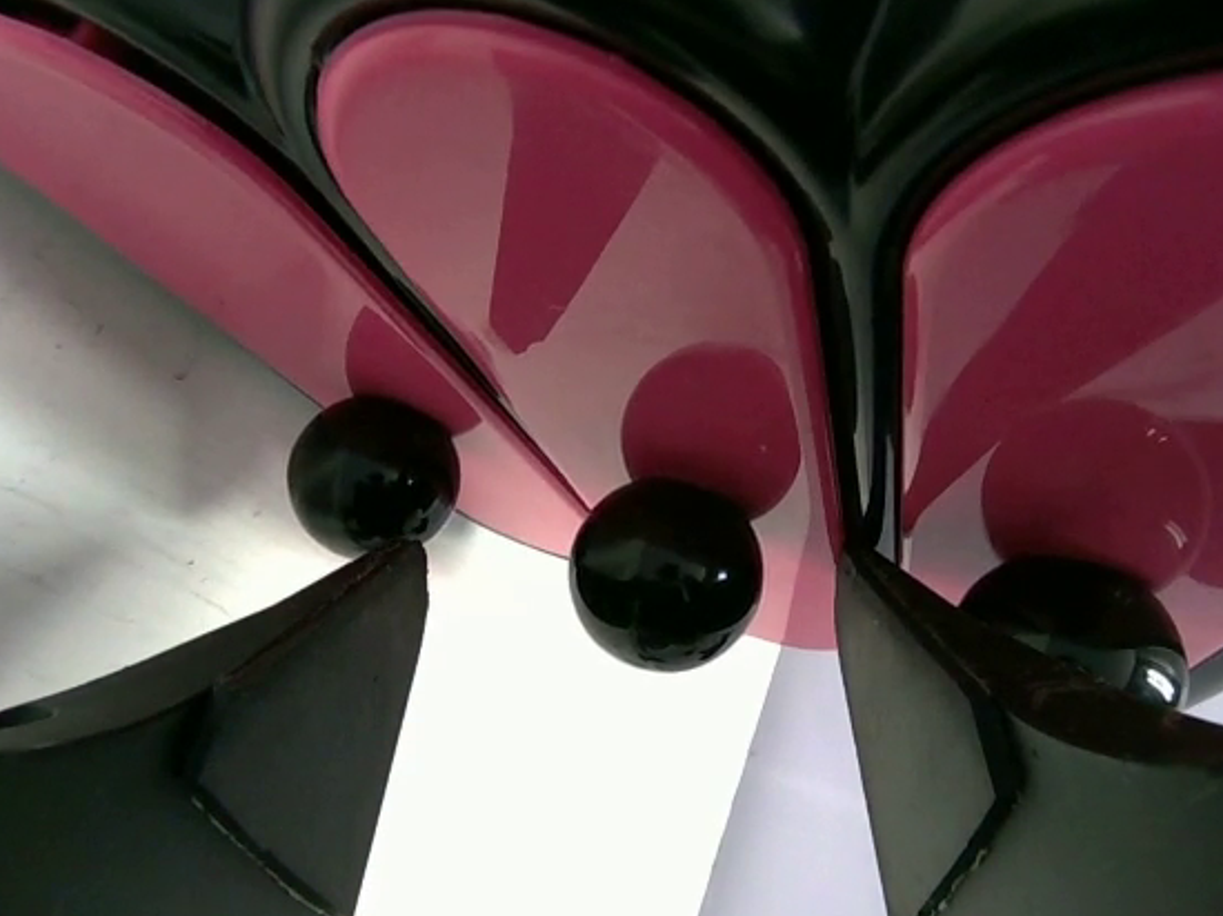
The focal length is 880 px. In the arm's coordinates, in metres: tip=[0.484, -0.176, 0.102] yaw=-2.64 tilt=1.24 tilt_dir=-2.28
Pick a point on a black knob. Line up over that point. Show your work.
Black knob: pixel (665, 561)
Spot straight below the gripper: (240, 471)
Gap right in the image ≈ -0.018 m (measured parallel to the ground, though from here the point appears right of the landing spot)
Gap up in the image ≈ 0.017 m (measured parallel to the ground, though from here the point appears below the landing spot)
Image right, in the arm's axes = (cos(yaw), sin(yaw)) = (cos(-2.64), sin(-2.64)) = (-0.877, -0.481)
Image up, in the arm's axes = (-sin(yaw), cos(yaw)) = (0.481, -0.877)
Move = gap right * image right + gap up * image up = -0.018 * (-0.877, -0.481) + 0.017 * (0.481, -0.877) = (0.024, -0.006) m
Target = tip + move = (0.484, -0.176) + (0.024, -0.006) = (0.508, -0.182) m
Distance to move = sqrt(0.024^2 + (-0.006)^2) = 0.025 m
Already lined up (within 0.02 m)? 0.025 >= 0.02, so no
